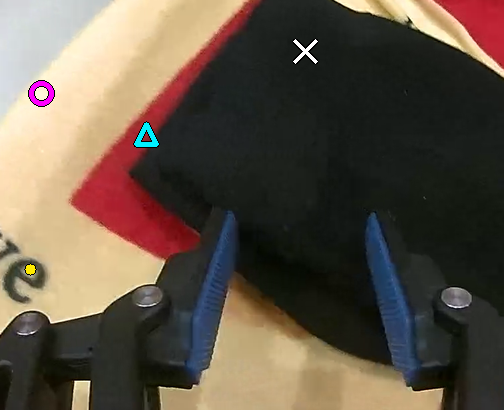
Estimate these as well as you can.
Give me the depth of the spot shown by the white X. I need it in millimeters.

The camera is separated from the spot shown by the white X by 158 millimeters.

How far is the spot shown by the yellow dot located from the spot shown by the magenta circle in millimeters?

In the real scene, the spot shown by the yellow dot and the spot shown by the magenta circle are separated by 68 millimeters, point to point.

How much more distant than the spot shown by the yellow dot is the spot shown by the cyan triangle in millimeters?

The depth offset of the spot shown by the cyan triangle relative to the spot shown by the yellow dot is 23 millimeters.

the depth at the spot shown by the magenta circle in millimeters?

The spot shown by the magenta circle has a depth from the camera of 146 millimeters.

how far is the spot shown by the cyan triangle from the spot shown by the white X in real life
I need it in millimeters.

Going straight from the spot shown by the white X to the spot shown by the cyan triangle covers 73 millimeters.

